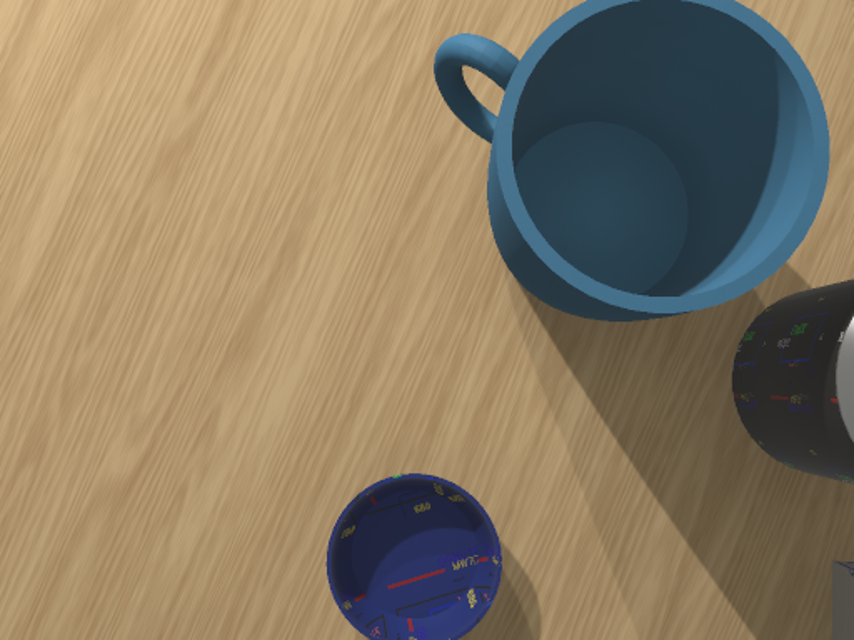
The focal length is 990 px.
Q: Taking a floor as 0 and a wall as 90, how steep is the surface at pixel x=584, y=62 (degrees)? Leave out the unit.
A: 88
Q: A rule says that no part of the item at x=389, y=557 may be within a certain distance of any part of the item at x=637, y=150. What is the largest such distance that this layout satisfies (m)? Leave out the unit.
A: 0.077
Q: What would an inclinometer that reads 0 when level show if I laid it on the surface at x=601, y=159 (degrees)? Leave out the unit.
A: 0
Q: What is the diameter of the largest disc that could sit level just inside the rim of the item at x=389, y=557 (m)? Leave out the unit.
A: 0.063
